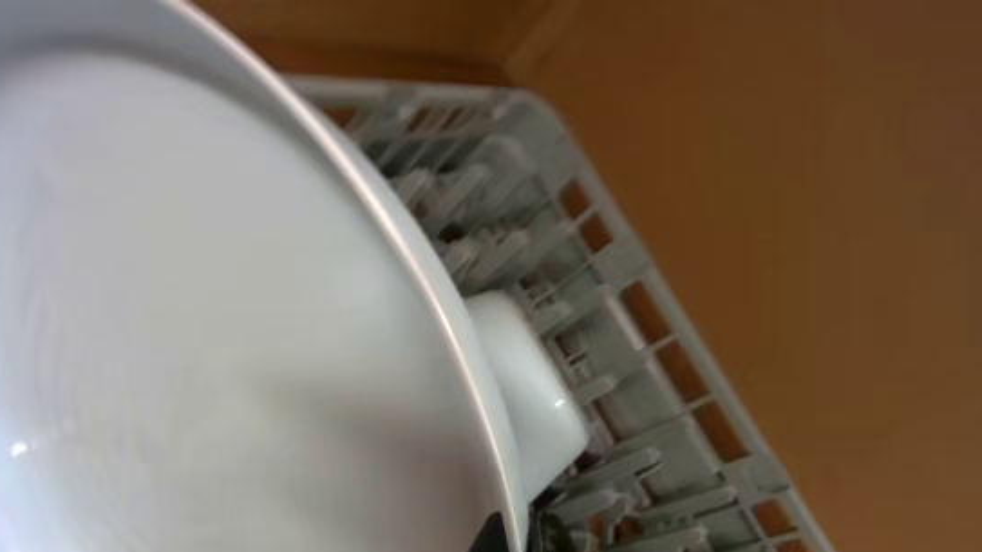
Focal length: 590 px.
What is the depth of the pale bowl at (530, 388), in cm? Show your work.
True size ≈ 9.4 cm
Opposite edges: (506, 296), (559, 475)
Size in pixels = √((559 − 506)² + (475 − 296)²) = 187 px
Distance = focal length × true size / size in pixels = 590 × 9.4 / 187 = 29.7 cm
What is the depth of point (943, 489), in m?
0.469
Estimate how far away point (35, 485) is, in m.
0.141
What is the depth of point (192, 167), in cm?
9.9
